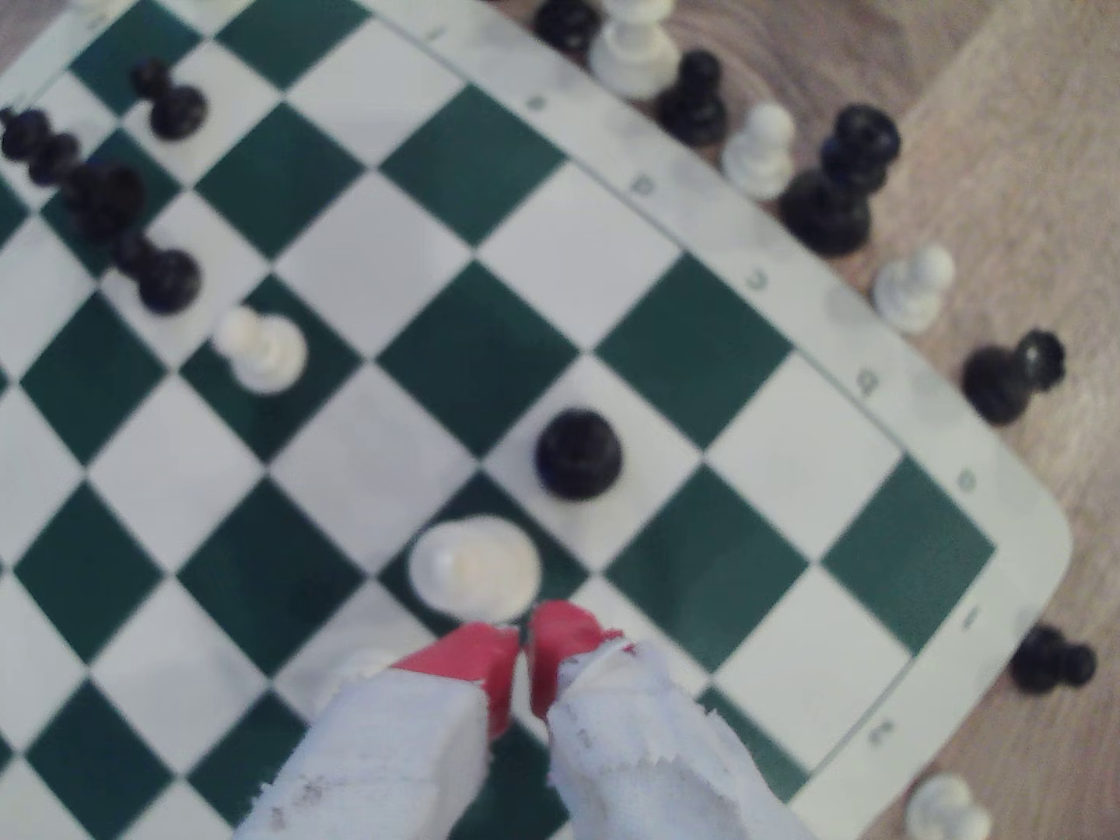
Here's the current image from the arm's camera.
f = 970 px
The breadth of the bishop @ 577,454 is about 1.9 centimetres.
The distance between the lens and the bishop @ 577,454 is 19.8 centimetres.
